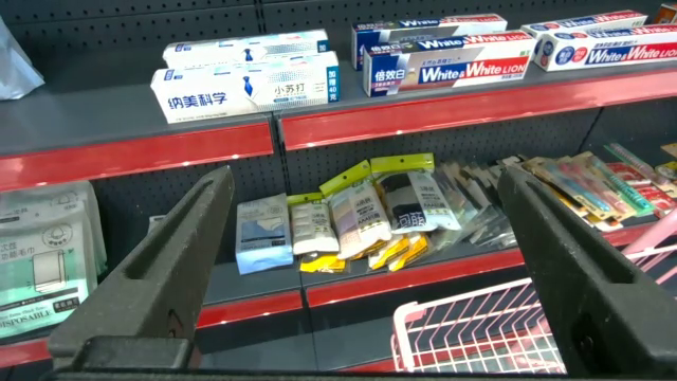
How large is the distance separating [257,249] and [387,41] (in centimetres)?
47.4

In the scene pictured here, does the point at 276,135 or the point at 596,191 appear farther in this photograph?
the point at 596,191

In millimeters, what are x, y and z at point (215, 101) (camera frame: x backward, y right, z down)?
(-415, -140, -108)

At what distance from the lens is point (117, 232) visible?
0.828m

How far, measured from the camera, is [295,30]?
0.641 m

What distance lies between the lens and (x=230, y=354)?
3.290 ft

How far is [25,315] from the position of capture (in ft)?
2.197

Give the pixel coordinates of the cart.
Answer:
(464, 307)

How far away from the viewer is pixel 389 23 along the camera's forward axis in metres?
0.499

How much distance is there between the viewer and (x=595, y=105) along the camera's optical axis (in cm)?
49.1

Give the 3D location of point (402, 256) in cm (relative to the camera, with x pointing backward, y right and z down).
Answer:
(-71.5, 14.0, 13.2)

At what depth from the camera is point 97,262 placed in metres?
0.736

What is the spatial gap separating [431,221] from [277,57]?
0.436 metres

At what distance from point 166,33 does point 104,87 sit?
16.2 cm

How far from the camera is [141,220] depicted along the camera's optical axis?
84.7 cm

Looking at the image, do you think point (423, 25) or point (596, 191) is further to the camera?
point (596, 191)

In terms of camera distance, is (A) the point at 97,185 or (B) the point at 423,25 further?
(A) the point at 97,185

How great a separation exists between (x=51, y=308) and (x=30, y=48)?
0.473 meters
